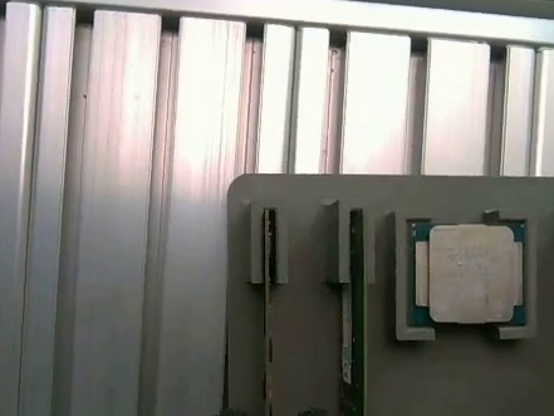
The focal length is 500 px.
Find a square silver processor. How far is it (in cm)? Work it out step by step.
Location: (475, 260)
Edges: (416, 273), (521, 273)
Apparent span = 521 - 416 = 105 px
True span ≈ 4.8 cm
Distance from the camera = focal length · true span / apparent span = 500 · 4.8 / 105 = 22.9 cm
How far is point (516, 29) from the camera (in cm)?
24.0
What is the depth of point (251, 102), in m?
0.236
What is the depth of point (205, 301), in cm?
23.1
